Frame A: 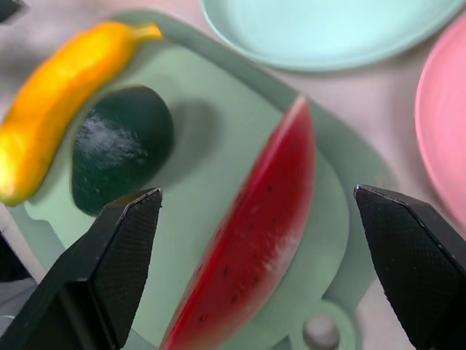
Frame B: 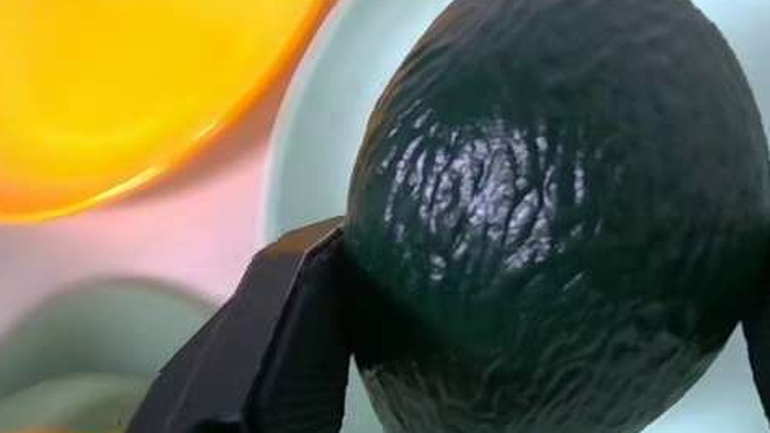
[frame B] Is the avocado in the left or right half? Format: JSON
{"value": "right"}
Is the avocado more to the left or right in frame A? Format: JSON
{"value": "left"}
